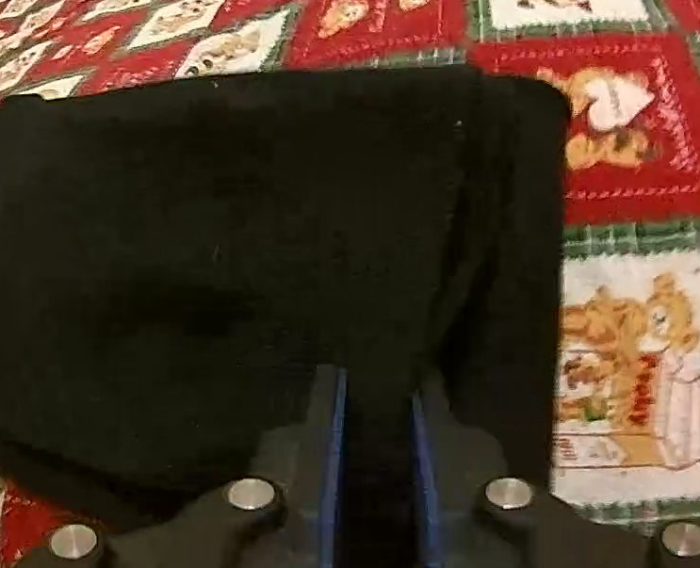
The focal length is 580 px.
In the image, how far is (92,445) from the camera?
16.3cm

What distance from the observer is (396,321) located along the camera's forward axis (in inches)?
5.40

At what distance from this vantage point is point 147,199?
0.179m

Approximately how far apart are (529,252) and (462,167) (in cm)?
3.2

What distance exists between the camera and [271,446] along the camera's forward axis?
0.309 feet

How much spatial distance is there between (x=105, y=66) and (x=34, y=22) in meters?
0.301

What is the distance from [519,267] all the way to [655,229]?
0.169 ft

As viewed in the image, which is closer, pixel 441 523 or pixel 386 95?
pixel 441 523

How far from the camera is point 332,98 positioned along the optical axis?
0.163 metres

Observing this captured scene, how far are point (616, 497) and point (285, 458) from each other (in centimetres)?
9.8

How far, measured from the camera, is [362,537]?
124mm

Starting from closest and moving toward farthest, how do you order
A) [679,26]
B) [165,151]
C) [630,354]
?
1. [630,354]
2. [165,151]
3. [679,26]

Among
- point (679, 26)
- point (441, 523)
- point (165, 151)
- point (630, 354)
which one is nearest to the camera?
point (441, 523)

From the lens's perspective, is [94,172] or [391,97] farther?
[94,172]

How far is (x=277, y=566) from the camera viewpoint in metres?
0.069

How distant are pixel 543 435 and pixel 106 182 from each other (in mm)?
161

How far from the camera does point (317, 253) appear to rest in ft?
0.496

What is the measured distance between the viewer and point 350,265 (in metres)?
0.147

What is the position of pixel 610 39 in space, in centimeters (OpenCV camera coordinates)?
(11.0, -10.2, 21.1)

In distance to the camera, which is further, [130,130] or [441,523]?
[130,130]

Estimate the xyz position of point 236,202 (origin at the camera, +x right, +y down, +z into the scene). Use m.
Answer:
(-0.033, -0.023, 0.165)

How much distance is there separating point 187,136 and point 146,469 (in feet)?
0.341

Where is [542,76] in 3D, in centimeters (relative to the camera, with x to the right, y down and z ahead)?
(7.6, -8.1, 21.0)
